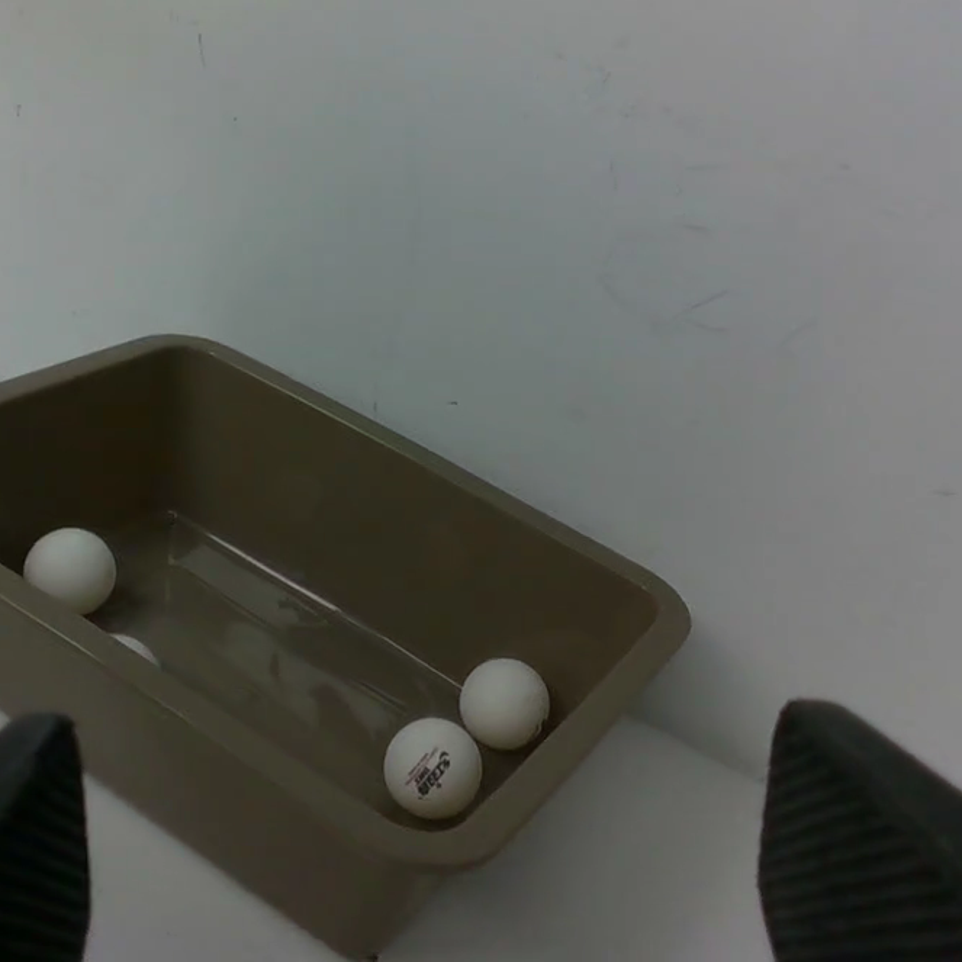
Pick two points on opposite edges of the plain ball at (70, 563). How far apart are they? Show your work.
True span ≈ 3.9 cm
Edges: (36, 542), (111, 590)
Span in the image = √((111 - 36)² + (590 - 542)²) = 89 px
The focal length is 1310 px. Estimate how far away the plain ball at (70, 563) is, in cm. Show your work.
Distance from the camera = focal length · true span / span in the image = 1310 · 3.9 / 89 = 57.4 cm
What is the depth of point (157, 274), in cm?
69.3
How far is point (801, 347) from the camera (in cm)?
55.1
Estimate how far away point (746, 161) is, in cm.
53.4
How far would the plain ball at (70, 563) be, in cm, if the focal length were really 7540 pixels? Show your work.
Distance from the camera = focal length · true span / span in the image = 7540 · 3.9 / 89 = 330.4 cm
